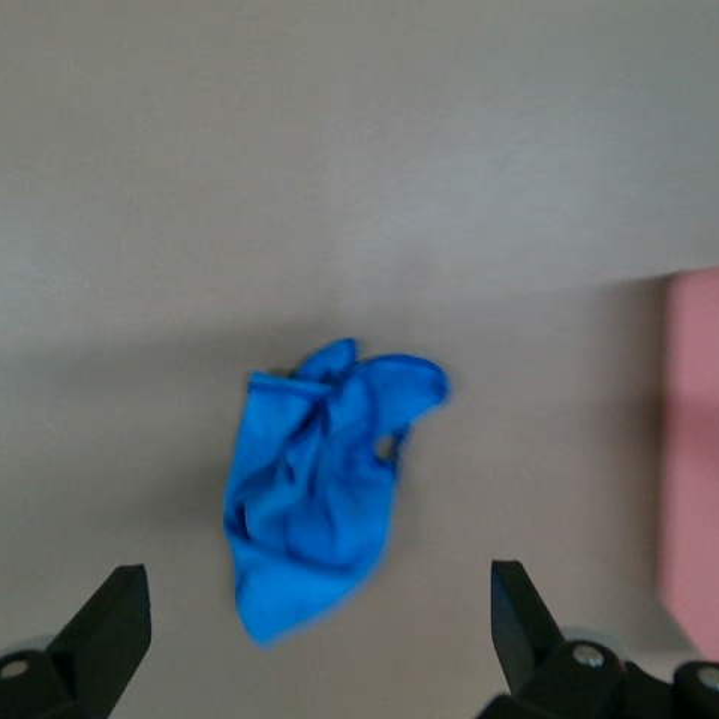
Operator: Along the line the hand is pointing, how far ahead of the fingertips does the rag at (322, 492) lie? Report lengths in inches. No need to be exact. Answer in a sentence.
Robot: Only counting the approach direction, the rag at (322, 492) is forward of the fingertip plane by 6 inches.
